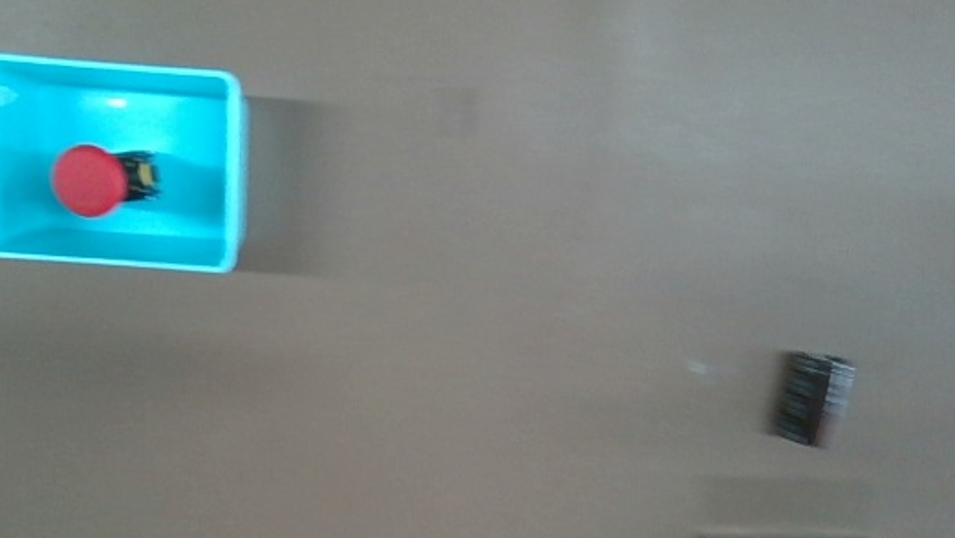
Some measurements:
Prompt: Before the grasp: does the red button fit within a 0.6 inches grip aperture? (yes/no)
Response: No

